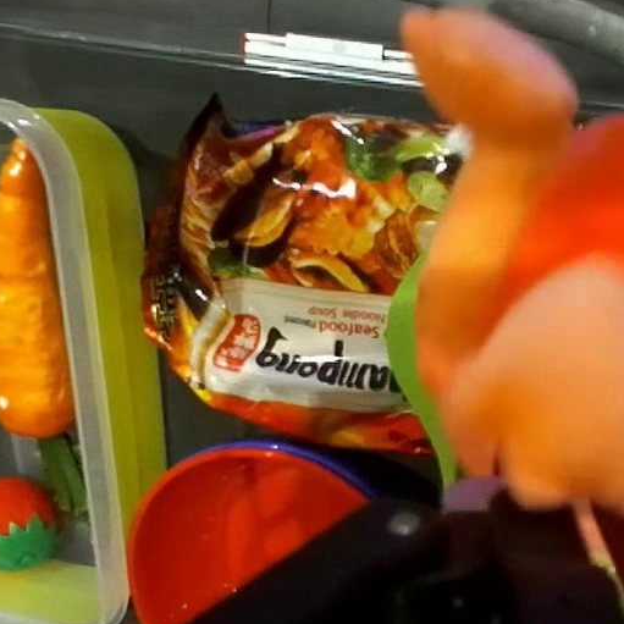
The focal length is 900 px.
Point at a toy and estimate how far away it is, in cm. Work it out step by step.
Pixel: (11, 523)
Edges: (14, 478), (14, 569)
Span in the image = 569 - 478 = 91 px
Real span ≈ 4.4 cm
Depth = focal length · real span / span in the image = 900 · 4.4 / 91 = 43.5 cm
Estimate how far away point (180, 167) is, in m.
0.33
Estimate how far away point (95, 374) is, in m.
0.36
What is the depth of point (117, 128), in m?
0.39
